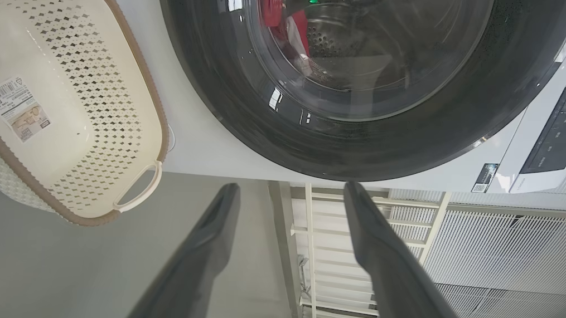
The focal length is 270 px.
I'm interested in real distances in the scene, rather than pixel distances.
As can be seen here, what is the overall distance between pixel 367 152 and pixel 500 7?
24.3 cm

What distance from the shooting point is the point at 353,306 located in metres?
2.508

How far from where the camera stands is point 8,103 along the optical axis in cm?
37.7

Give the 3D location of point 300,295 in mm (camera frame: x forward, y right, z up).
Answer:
(2406, 164, -1245)

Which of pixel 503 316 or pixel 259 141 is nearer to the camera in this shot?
pixel 259 141

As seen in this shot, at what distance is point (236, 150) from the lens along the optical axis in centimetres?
53.0

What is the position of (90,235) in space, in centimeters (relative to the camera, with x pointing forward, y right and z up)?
(51.5, -36.8, -14.7)

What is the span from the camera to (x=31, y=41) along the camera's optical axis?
15.90 inches

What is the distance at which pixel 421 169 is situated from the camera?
407 millimetres

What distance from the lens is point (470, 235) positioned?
1700mm

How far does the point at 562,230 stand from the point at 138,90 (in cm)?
229.2

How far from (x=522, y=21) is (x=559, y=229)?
196.7 centimetres

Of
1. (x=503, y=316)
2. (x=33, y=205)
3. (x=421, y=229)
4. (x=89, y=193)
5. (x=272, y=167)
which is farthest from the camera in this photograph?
(x=503, y=316)

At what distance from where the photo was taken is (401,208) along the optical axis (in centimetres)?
170.5

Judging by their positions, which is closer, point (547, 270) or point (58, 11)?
point (58, 11)

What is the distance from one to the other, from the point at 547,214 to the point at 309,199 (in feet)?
4.612

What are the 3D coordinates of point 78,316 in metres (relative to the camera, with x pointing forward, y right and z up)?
(0.484, -0.377, -0.290)

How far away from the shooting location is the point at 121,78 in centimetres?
45.5

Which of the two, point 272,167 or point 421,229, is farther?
point 421,229

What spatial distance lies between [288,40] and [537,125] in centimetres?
42.3

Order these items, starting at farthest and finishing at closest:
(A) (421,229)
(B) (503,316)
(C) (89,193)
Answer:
(B) (503,316)
(A) (421,229)
(C) (89,193)

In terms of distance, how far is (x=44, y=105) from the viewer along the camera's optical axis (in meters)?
0.429

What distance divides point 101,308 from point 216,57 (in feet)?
1.782
